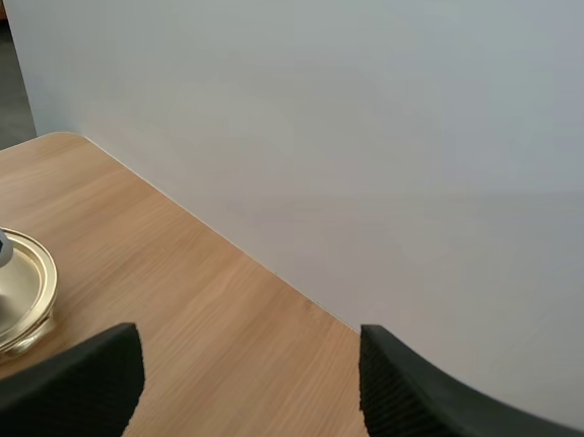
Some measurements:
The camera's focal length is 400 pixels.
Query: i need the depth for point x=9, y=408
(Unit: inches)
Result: That's 2.5 inches.
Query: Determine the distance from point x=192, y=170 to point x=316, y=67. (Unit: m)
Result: About 0.280 meters apart.
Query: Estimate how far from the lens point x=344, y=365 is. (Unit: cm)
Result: Its depth is about 56.5 centimeters.
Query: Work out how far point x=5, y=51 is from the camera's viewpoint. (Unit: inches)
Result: Point x=5, y=51 sits about 81.9 inches away.
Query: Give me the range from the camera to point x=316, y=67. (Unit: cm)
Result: It's 42.0 centimeters away.
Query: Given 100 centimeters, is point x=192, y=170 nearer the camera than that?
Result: Yes
